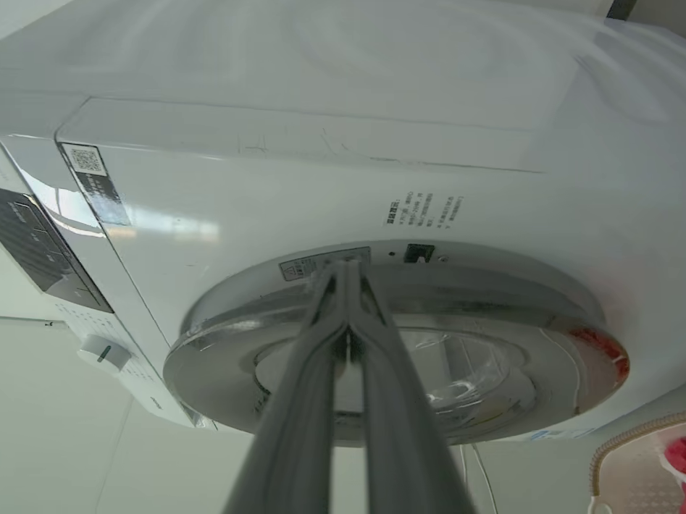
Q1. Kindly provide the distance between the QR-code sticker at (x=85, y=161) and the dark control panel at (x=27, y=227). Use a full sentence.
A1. The segment joining the QR-code sticker at (x=85, y=161) and the dark control panel at (x=27, y=227) has a length of 103 mm.

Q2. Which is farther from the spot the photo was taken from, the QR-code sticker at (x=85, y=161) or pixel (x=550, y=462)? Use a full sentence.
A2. Looking at the QR-code sticker at (x=85, y=161) and pixel (x=550, y=462), the one further back is pixel (x=550, y=462).

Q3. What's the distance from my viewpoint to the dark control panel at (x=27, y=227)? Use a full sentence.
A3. From where the picture was taken, the dark control panel at (x=27, y=227) is about 264 mm away.

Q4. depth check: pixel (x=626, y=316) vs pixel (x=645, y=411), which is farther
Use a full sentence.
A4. In terms of distance to the camera, between pixel (x=626, y=316) and pixel (x=645, y=411) the larger belongs to pixel (x=645, y=411).

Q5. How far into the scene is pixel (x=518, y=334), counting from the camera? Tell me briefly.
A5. The depth of pixel (x=518, y=334) is 261 mm.

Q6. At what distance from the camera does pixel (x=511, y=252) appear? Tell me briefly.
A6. Pixel (x=511, y=252) appears at a camera distance of 267 mm.

